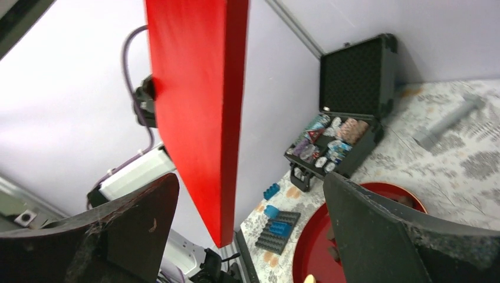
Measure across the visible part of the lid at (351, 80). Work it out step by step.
Physical size ≈ 20.1 cm
Edge pixels: (348, 112), (356, 44)
Size in pixels = √((356 − 348)² + (112 − 44)²) = 68 px
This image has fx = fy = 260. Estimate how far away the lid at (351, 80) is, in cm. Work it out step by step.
Distance = focal length × physical size / size in pixels = 260 × 20.1 / 68 = 76.9 cm
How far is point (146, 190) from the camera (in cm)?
10.8
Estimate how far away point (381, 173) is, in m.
0.597
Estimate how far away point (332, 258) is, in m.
0.537
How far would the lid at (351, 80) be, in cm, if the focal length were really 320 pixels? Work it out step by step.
Distance = focal length × physical size / size in pixels = 320 × 20.1 / 68 = 94.6 cm
